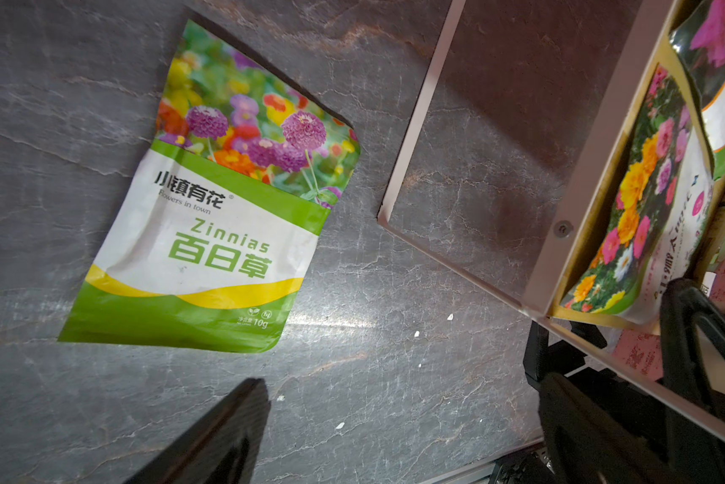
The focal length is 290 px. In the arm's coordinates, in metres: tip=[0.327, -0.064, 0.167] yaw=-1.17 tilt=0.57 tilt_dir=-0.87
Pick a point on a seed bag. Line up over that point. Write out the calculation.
Seed bag: pixel (195, 277)
Spot straight below the gripper: (299, 246)
Gap right in the image ≈ -0.066 m
Gap up in the image ≈ -0.007 m
Image right, in the arm's axes = (cos(yaw), sin(yaw)) = (cos(-1.17), sin(-1.17)) = (0.390, -0.921)
Image up, in the arm's axes = (-sin(yaw), cos(yaw)) = (0.921, 0.390)
Move = gap right × image right + gap up × image up = -0.066 × (0.390, -0.921) + (-0.007) × (0.921, 0.390) = (-0.032, 0.058) m
New position = tip + move = (0.327, -0.064) + (-0.032, 0.058) = (0.295, -0.006) m
Distance to move = √((-0.032)² + 0.058²) = 0.066 m
Lined up before moving (within 0.02 m)? 0.066 ≥ 0.02, so no
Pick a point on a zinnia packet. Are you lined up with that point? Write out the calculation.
Zinnia packet: pixel (660, 203)
Spot straight below the gripper: (299, 246)
Gap right in the image ≈ 0.150 m
Gap up in the image ≈ 0.043 m
Image right, in the arm's axes = (cos(yaw), sin(yaw)) = (cos(-1.17), sin(-1.17)) = (0.390, -0.921)
Image up, in the arm's axes = (-sin(yaw), cos(yaw)) = (0.921, 0.390)
Move = gap right × image right + gap up × image up = 0.150 × (0.390, -0.921) + 0.043 × (0.921, 0.390) = (0.098, -0.121) m
New position = tip + move = (0.327, -0.064) + (0.098, -0.121) = (0.425, -0.185) m
Distance to move = √(0.098² + (-0.121)²) = 0.156 m
Lined up (within 0.02 m)? 0.156 ≥ 0.02, so no
